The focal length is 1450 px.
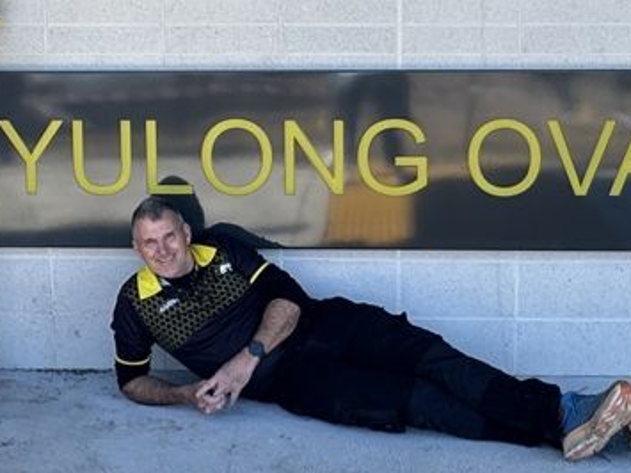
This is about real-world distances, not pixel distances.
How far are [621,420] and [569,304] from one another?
87 centimetres

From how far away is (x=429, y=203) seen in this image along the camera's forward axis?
427cm

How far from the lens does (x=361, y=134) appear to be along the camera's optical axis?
4.22 metres

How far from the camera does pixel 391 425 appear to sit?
12.3 feet

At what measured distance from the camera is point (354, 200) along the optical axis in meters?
4.27

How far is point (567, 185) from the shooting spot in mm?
4244

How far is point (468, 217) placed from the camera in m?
4.28

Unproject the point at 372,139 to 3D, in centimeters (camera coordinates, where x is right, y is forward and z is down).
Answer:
(17, 423, -28)

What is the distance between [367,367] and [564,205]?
82cm

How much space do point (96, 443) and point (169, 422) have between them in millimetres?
234

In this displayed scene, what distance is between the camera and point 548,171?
13.9 feet

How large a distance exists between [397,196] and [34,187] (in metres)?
1.07

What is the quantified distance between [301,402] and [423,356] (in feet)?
1.14

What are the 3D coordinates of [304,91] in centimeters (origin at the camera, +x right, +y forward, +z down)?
(-3, 420, -42)

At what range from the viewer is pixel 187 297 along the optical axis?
3.88 metres

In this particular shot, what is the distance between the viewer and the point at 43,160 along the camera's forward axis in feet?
14.0

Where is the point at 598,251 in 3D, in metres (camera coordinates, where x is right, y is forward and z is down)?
(0.84, 4.31, 0.04)
